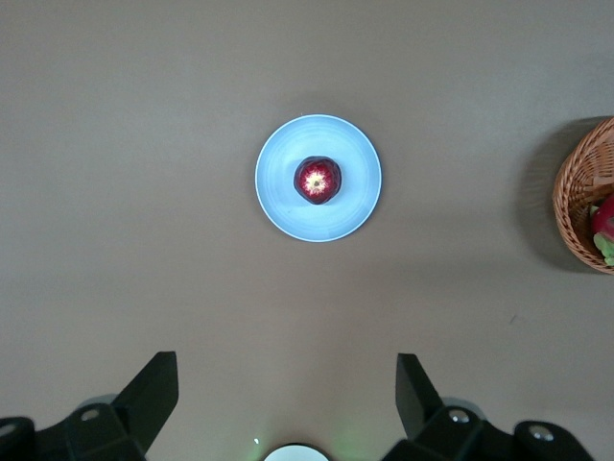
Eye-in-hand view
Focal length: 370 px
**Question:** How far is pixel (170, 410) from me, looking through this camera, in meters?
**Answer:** 0.14m or so.

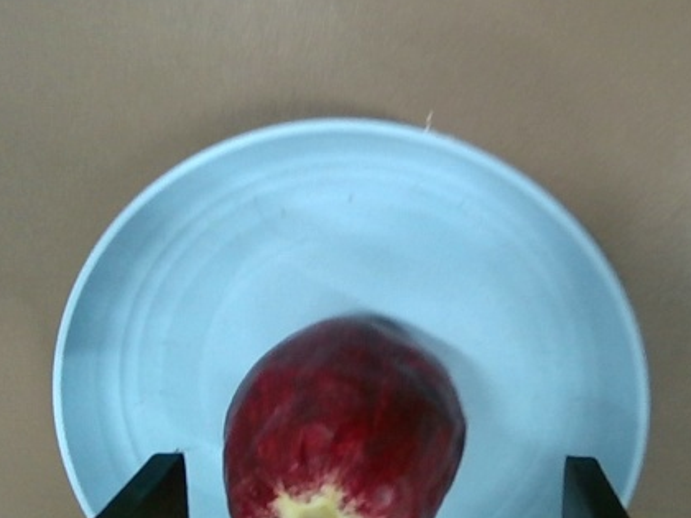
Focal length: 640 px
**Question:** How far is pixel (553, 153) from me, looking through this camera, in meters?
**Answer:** 0.21m or so.

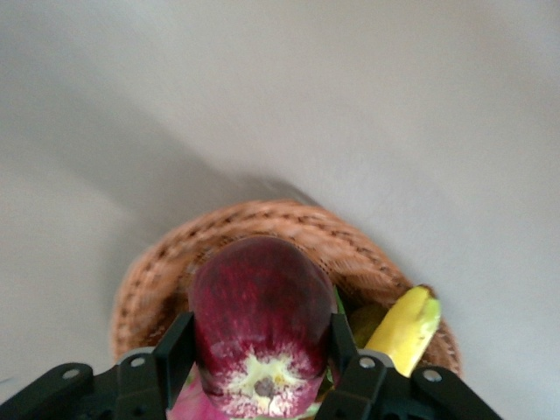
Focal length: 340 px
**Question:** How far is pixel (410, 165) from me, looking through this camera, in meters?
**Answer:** 0.33m or so.

